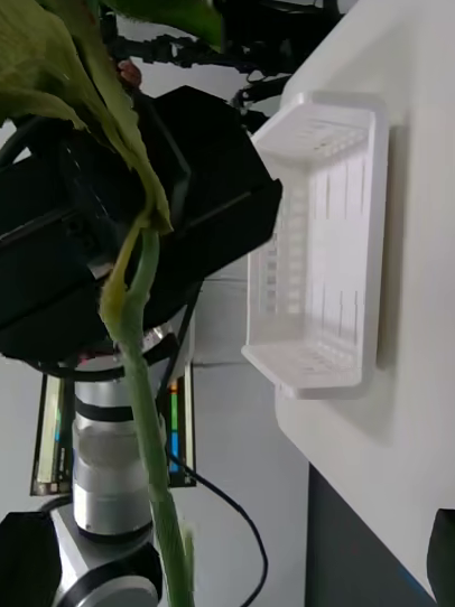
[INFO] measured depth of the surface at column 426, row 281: 47.0 centimeters.
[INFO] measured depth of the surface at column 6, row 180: 14.8 centimeters.
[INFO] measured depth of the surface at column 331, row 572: 240.6 centimeters.
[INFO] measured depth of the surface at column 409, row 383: 49.9 centimeters.
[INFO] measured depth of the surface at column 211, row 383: 238.6 centimeters.
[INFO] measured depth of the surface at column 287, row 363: 65.7 centimeters.
